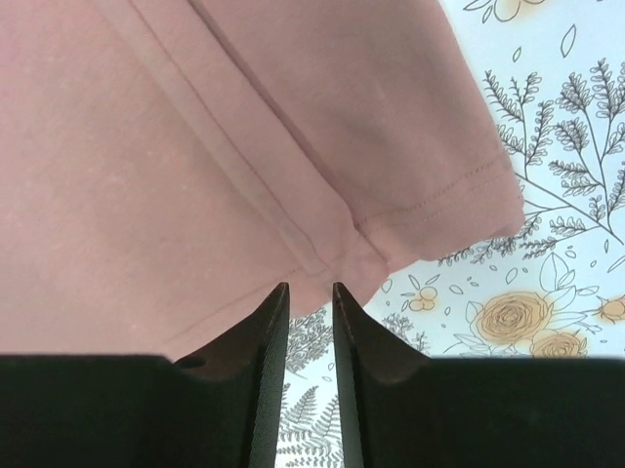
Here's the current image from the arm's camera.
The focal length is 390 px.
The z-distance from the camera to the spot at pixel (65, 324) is 220 mm.
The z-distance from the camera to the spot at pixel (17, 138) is 160 mm.
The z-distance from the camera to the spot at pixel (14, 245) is 190 mm.
